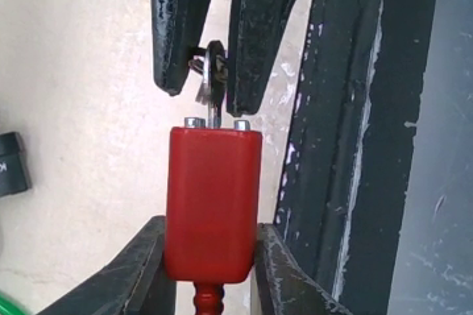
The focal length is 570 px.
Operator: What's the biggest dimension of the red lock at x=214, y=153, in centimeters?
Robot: 3.0 centimeters
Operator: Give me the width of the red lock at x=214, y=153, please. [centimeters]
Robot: 1.7 centimeters
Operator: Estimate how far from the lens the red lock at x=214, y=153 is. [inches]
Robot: 4.3 inches
